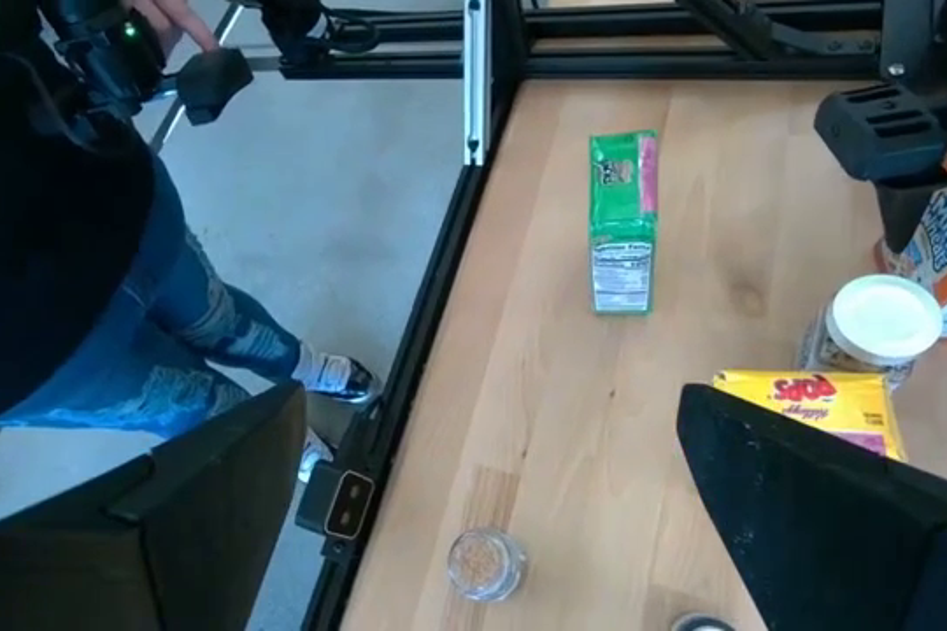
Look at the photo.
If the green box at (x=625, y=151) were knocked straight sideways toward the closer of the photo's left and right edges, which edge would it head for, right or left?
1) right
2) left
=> 1
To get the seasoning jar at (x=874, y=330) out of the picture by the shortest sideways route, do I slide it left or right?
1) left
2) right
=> 2
